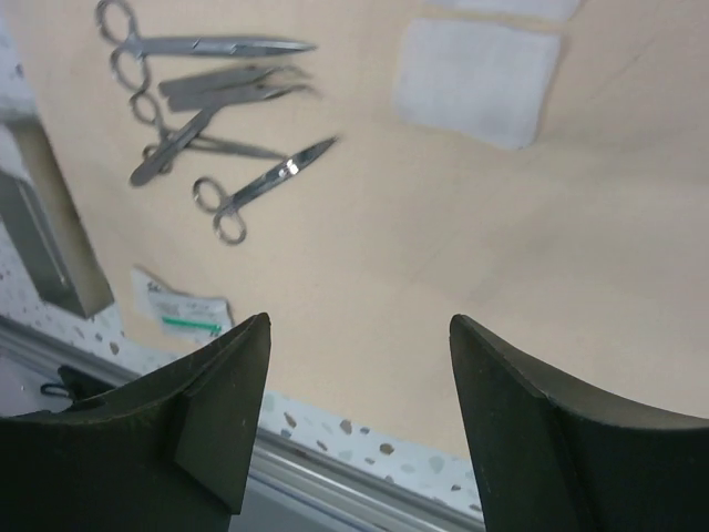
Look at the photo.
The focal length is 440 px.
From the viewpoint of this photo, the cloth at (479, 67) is eight inches away.
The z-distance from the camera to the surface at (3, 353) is twenty-eight inches.
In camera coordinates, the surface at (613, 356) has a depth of nine inches.
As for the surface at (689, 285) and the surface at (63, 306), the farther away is the surface at (63, 306).
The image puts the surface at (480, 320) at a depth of ten inches.
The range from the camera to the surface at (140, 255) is fifteen inches.
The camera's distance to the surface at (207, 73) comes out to ten inches.
